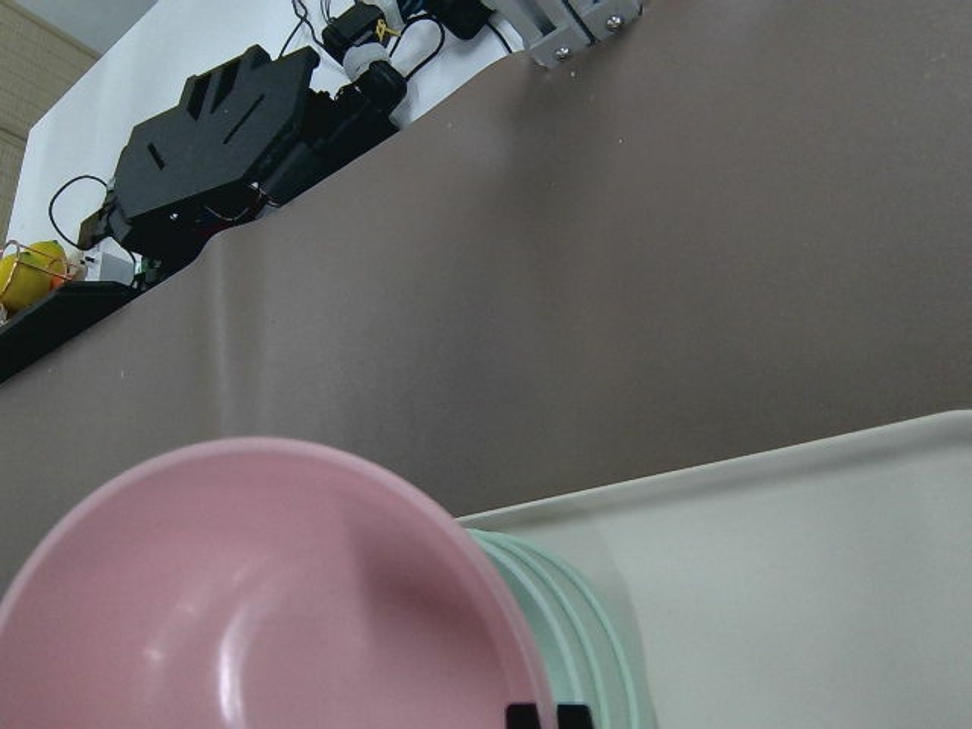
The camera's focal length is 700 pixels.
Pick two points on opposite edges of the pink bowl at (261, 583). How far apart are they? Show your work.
True span ≈ 12.7 cm
Edge pixels: (14, 583), (503, 583)
Span in the image = 503 - 14 = 489 px
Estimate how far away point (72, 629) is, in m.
0.188
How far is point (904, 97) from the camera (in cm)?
29.9
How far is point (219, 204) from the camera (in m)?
0.601
